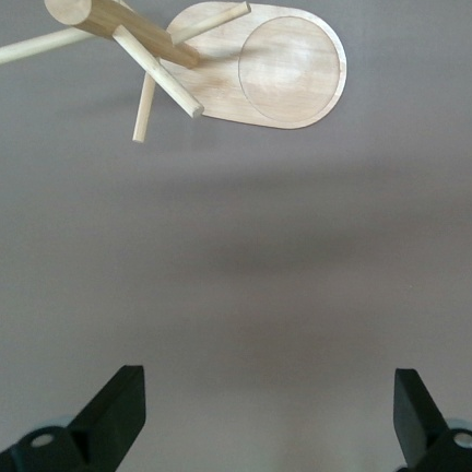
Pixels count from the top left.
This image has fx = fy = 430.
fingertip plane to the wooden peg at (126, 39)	0.109 m
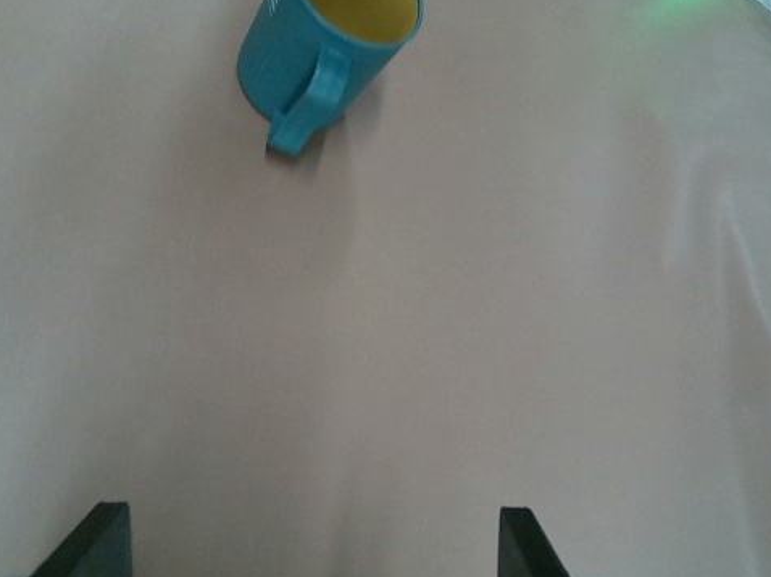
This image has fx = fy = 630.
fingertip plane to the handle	0.173 m
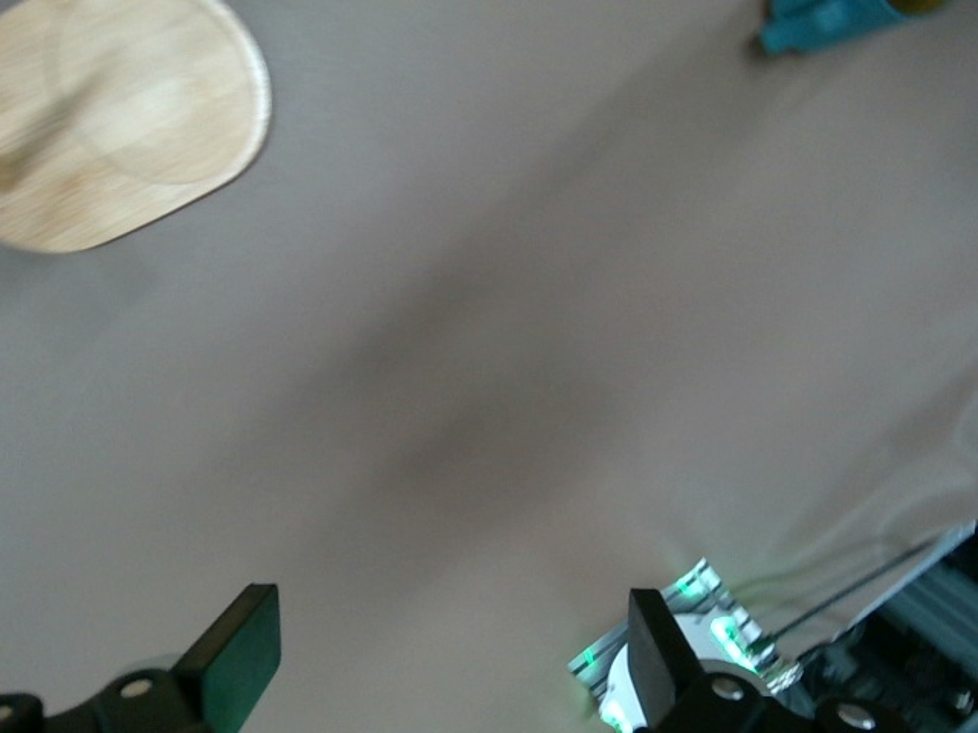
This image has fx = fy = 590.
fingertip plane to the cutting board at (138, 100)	0.237 m
